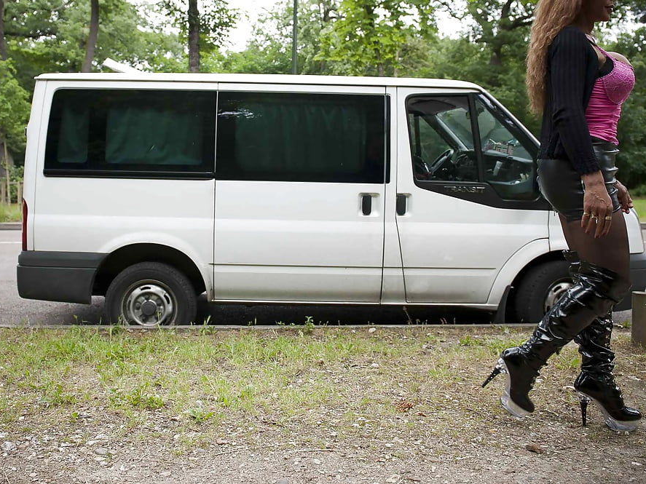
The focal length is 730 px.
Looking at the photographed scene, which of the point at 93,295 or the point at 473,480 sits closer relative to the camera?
the point at 473,480

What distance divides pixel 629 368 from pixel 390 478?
2233mm

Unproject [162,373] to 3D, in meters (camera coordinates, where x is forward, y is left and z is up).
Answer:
(4.46, 0.98, -0.80)

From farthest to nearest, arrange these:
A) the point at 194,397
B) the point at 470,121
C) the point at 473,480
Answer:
the point at 470,121 > the point at 194,397 > the point at 473,480

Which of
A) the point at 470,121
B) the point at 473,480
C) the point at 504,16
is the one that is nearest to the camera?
the point at 473,480

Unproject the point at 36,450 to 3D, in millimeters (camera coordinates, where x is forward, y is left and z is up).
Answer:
(3358, 1311, -954)

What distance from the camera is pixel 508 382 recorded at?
364cm

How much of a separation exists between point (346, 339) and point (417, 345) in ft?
1.68

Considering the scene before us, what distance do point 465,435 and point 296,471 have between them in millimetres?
883

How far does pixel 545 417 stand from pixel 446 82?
2.94 m

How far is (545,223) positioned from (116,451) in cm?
373

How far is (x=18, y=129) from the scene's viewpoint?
21006 millimetres

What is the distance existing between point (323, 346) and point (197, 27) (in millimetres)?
15874

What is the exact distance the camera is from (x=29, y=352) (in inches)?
191

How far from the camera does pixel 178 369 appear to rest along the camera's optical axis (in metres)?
4.54

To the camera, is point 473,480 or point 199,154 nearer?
point 473,480

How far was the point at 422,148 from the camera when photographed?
5.65 metres

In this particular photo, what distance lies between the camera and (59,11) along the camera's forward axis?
3678cm

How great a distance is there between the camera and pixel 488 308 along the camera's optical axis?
229 inches

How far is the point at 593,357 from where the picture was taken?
354cm

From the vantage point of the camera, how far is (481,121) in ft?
18.5

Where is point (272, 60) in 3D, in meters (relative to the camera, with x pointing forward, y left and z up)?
(43.19, 2.97, 10.72)

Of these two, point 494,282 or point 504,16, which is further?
point 504,16
